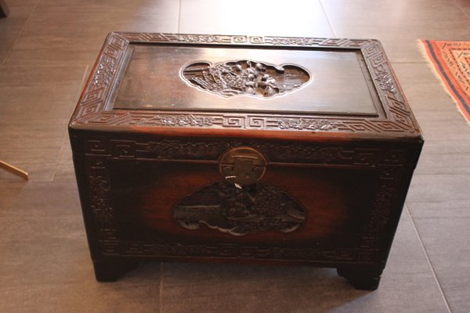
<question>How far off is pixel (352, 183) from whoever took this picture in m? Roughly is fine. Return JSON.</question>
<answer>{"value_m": 1.9}</answer>
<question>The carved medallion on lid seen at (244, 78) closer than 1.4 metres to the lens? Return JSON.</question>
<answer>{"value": false}</answer>
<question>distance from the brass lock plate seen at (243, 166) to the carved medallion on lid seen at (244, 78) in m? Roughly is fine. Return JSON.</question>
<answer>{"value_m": 0.3}</answer>
